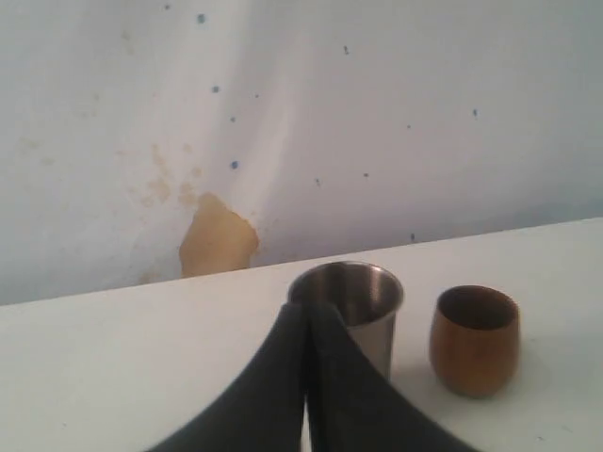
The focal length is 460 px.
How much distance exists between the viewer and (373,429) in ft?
0.212

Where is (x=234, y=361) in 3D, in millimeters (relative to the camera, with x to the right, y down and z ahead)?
(-71, 168, 501)

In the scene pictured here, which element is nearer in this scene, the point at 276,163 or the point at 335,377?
the point at 335,377

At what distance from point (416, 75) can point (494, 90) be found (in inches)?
4.58

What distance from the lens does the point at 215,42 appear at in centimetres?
59.1

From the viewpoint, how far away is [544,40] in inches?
25.08

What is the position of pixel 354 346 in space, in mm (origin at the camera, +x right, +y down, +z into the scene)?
(11, 28, 93)

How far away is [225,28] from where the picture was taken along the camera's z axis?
586 millimetres

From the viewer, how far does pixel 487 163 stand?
27.70 inches

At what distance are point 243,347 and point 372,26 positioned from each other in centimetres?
43.0

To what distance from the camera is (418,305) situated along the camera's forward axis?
0.565 m

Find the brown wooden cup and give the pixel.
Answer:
(473, 340)

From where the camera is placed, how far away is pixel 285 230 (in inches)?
27.74

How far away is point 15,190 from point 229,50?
1.120 ft

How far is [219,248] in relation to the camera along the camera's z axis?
0.702 metres

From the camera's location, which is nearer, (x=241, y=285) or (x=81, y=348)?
(x=81, y=348)

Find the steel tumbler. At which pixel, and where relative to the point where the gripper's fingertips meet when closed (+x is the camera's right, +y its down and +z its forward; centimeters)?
(363,305), offset (5.5, 5.8, 29.7)

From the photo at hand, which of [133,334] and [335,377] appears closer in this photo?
[335,377]

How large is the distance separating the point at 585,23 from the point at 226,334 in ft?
2.055
